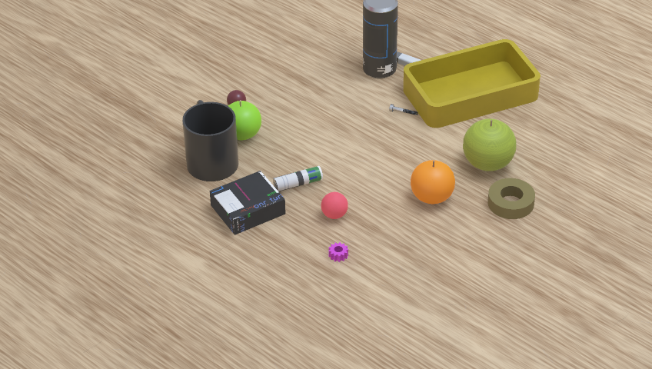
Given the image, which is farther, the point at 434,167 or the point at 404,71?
the point at 404,71

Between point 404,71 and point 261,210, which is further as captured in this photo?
point 404,71

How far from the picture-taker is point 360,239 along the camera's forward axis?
217.5 cm

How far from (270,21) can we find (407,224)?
0.528 meters

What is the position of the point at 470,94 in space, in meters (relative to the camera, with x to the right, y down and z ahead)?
(0.223, -0.139, 2.406)

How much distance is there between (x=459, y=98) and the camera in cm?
233.9

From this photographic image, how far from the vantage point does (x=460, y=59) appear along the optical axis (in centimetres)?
242.9

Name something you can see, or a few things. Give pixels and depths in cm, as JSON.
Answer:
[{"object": "ball", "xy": [334, 205], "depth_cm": 218.0}, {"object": "mug", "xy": [211, 141], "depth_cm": 221.7}]

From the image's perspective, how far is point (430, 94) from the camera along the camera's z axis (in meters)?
2.406

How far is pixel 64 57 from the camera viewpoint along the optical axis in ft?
8.179

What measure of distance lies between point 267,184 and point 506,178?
341 mm

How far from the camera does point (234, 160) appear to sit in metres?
2.270

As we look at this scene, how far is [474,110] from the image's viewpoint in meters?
2.358

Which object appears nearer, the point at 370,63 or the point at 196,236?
the point at 196,236

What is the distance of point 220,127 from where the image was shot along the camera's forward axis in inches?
90.29

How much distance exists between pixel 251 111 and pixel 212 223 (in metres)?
0.200

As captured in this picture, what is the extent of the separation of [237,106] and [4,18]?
50.4cm

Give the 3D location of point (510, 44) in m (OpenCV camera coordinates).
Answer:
(0.289, -0.219, 2.437)
